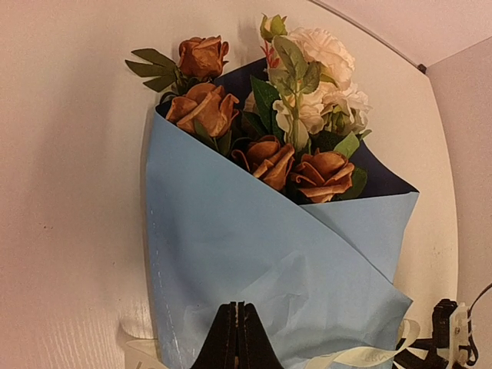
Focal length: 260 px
Which direction, right or left, would the cream ribbon seen at (141, 351) travel in this view if relocated to the gripper's other side?
Answer: right
Would taping a card over the right half of the image leave the cream ribbon seen at (141, 351) mostly uncovered?
Answer: yes
